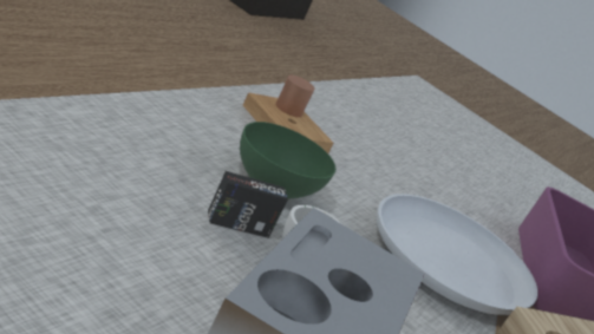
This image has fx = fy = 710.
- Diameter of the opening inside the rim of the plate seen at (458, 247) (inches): 7 in
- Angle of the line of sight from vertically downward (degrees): 66°
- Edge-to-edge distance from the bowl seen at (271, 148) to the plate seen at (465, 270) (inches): 2 in
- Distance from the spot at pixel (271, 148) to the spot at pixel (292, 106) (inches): 5 in
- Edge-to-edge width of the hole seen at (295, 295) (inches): 2 in
